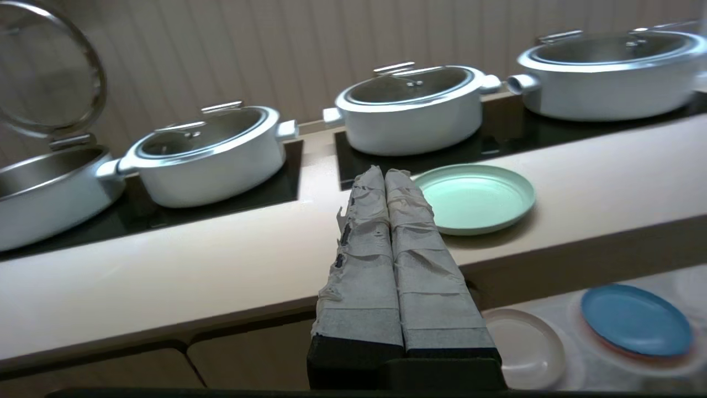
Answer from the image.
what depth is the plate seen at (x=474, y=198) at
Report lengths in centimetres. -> The camera is separated from the plate seen at (x=474, y=198) by 57.1 cm.
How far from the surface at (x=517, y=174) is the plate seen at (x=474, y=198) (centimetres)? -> Taking depth into account, the plate seen at (x=474, y=198) and the surface at (x=517, y=174) are 7.4 cm apart.
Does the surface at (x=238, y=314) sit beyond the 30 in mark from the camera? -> no
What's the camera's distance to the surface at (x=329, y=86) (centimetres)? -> Looking through the camera, the surface at (x=329, y=86) is about 100.4 cm away.
